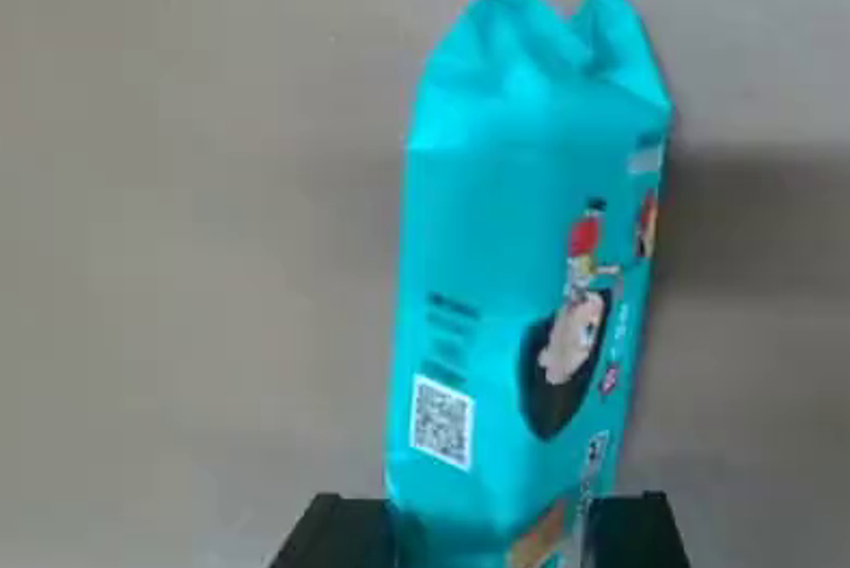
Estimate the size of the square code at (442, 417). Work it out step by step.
Actual span ~ 1.4 cm
Opposite edges: (438, 458), (446, 385)
Span in pixels = sqrt((446 - 438)**2 + (458 - 385)**2) = 73 px
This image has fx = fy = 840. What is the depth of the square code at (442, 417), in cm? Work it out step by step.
Depth = focal length * actual span / span in pixels = 840 * 1.4 / 73 = 16.1 cm
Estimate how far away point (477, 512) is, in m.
0.152
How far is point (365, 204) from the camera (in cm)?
19.5
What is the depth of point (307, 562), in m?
0.117
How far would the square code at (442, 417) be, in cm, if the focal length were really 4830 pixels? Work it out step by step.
Depth = focal length * actual span / span in pixels = 4830 * 1.4 / 73 = 92.6 cm
